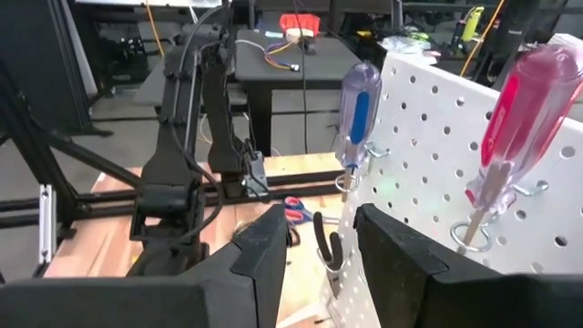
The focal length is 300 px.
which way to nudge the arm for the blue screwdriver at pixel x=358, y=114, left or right right
